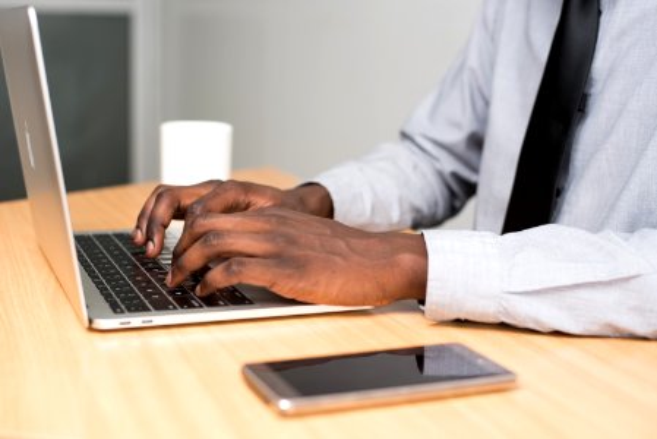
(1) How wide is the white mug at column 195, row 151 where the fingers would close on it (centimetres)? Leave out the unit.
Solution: 6.8
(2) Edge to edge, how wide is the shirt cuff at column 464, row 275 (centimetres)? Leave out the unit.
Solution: 6.1
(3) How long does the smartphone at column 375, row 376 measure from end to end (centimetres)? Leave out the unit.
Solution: 15.4
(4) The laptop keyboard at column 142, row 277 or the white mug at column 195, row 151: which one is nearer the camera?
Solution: laptop keyboard
